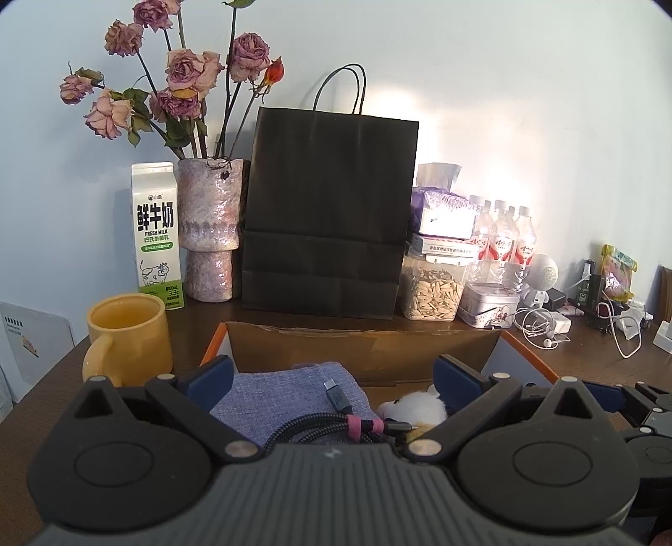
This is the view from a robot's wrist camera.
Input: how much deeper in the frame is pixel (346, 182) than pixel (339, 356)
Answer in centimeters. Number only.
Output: 13.4
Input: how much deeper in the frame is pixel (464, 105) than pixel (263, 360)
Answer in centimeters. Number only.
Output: 19.8
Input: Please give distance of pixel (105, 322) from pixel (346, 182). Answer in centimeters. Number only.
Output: 38.2
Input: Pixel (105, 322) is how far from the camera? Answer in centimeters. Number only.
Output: 28.4
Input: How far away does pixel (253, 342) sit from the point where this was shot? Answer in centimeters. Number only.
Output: 31.0
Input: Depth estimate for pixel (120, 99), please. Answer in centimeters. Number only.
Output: 31.0
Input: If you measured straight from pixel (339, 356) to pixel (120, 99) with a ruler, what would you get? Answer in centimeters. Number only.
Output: 45.4
